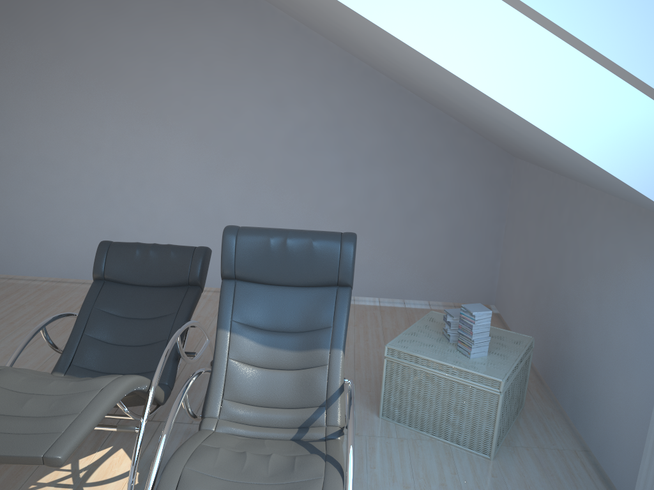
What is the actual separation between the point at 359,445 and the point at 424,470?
0.40 metres

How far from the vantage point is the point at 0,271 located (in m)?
5.74

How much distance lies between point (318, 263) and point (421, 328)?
109 centimetres

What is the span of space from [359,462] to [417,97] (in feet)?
10.8

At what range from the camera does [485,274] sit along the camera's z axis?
553cm

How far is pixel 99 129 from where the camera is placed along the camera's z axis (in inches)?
210

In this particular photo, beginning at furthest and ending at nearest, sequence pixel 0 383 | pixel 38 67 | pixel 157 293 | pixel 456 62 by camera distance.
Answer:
pixel 38 67 > pixel 157 293 > pixel 0 383 > pixel 456 62

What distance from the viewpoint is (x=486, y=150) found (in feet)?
17.1

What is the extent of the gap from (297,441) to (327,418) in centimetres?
19

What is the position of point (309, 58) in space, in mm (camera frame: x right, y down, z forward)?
(-157, -1674, 5077)

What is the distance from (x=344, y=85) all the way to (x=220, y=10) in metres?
1.27

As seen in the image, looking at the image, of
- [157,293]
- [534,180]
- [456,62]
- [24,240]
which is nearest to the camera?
[456,62]

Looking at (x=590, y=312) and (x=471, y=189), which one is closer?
(x=590, y=312)

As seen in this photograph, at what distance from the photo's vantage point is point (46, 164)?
543 cm

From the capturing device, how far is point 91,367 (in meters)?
3.29

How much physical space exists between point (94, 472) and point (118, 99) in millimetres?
3477

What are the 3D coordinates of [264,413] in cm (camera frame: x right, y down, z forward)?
(-31, 84, 283)

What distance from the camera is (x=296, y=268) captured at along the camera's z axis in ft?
10.1

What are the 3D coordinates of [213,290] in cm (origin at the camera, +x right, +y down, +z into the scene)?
(-114, 46, 569)

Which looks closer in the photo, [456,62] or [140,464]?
[456,62]

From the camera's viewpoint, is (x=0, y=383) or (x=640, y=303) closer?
(x=0, y=383)

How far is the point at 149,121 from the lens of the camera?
528 cm

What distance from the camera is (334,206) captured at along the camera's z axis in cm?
542
